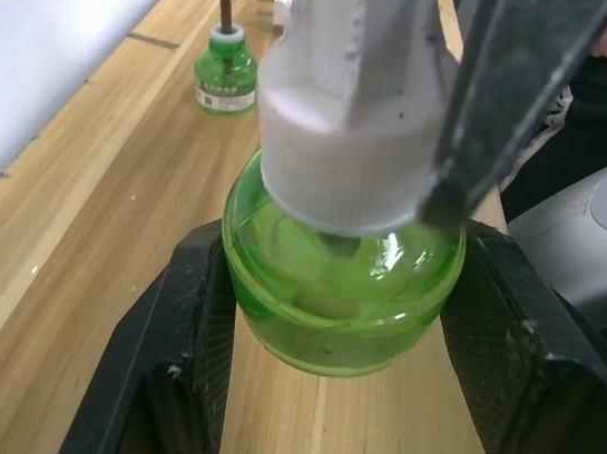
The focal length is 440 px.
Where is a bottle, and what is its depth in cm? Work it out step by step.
Pixel: (335, 305)
Edge pixels: (222, 239), (432, 320)
Size in pixels = sqrt((432 - 222)^2 + (320 - 239)^2) = 225 px
Real size ≈ 3.7 cm
Depth = focal length * real size / size in pixels = 440 * 3.7 / 225 = 7.2 cm
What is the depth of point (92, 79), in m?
0.299
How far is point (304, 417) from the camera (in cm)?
16.5
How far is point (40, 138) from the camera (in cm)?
25.5
